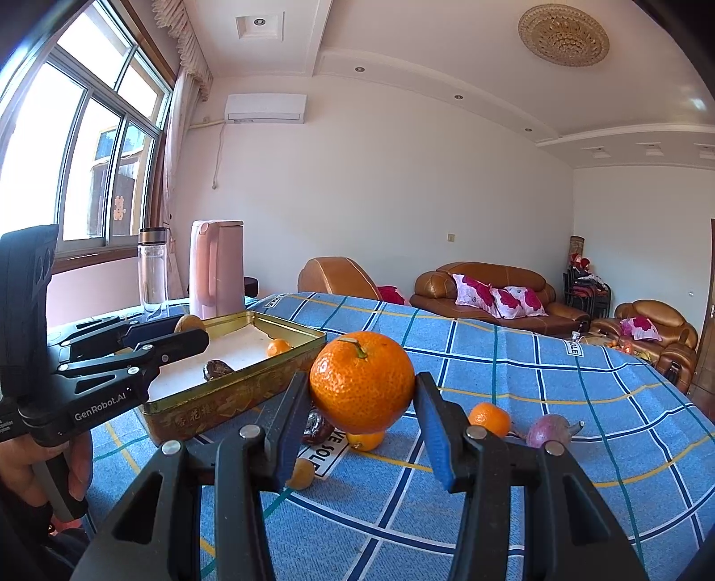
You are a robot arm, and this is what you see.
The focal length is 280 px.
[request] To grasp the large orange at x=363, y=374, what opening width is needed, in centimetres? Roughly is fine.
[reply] Looks like 4 centimetres.
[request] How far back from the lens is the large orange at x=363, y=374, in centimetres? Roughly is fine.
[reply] Roughly 10 centimetres.
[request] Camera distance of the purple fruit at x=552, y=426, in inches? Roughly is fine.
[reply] It's roughly 8 inches from the lens.
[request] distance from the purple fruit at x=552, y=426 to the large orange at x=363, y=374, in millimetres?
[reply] 222 millimetres
